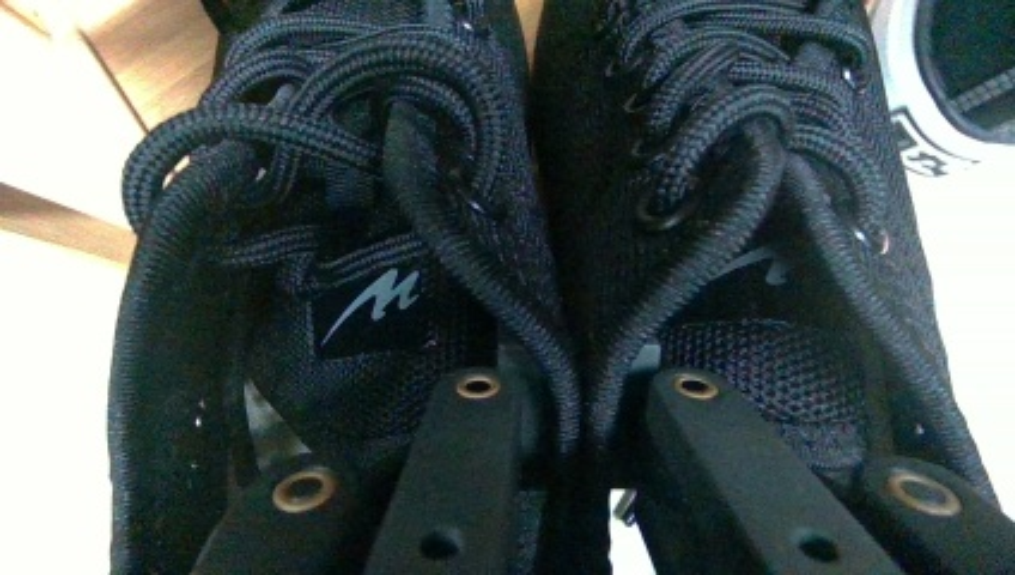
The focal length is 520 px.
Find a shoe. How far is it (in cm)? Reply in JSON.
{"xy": [341, 279], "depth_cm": 9.1}
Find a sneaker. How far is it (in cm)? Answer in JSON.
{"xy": [949, 87], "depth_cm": 15.5}
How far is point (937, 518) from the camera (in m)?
0.053
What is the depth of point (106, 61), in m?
0.219
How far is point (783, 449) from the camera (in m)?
0.061
